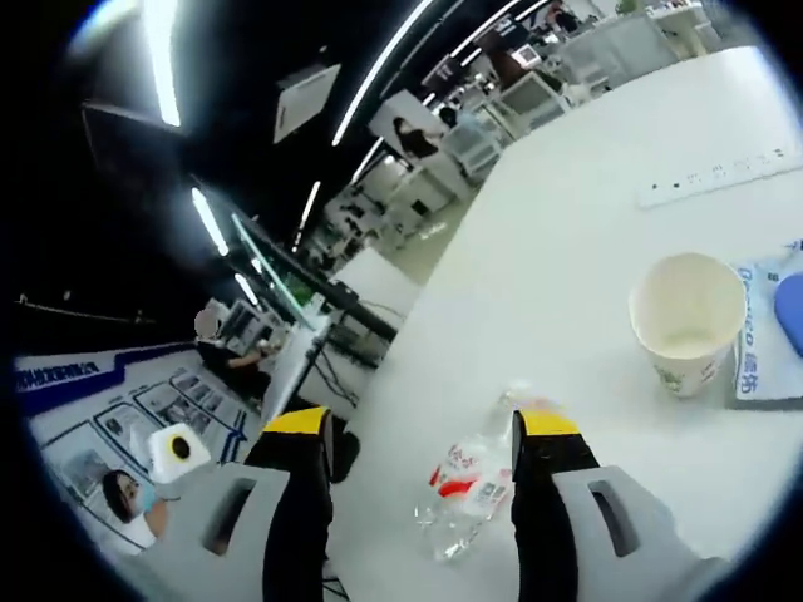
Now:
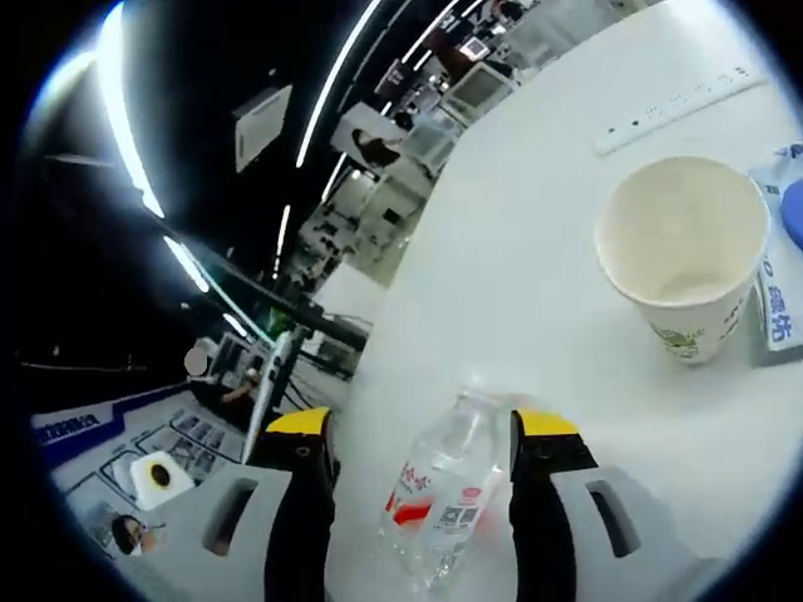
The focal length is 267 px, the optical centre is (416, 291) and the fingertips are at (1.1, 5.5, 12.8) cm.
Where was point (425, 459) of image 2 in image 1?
[473, 442]
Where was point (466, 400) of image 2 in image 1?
[507, 399]
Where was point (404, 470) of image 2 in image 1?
[451, 452]
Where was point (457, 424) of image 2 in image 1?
[492, 418]
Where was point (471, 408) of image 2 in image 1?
[510, 405]
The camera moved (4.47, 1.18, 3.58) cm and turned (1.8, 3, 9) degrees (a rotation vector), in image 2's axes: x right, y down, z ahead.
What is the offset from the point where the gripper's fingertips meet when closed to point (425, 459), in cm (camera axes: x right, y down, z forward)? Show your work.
In image 1: (473, 442)
Lens distortion: too large to triangulate
Depth: about 13.4 cm
Right of the camera: about 0.5 cm
Down from the camera: about 9.9 cm
From the fingertips = (right, down, depth) - fingertips = (0.5, 9.9, 13.4) - (1.1, 5.5, 12.8) = (-0.6, 4.4, 0.6) cm
If I closed now, would that point be between the fingertips? no
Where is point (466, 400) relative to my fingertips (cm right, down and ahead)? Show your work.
In image 1: (507, 399)
Lens distortion: too large to triangulate
Depth: about 15.2 cm
Right of the camera: about 3.0 cm
Down from the camera: about 6.7 cm
From the fingertips = (right, down, depth) - fingertips = (3.0, 6.7, 15.2) - (1.1, 5.5, 12.8) = (1.9, 1.2, 2.4) cm
If I closed now, would that point be between the fingertips? no
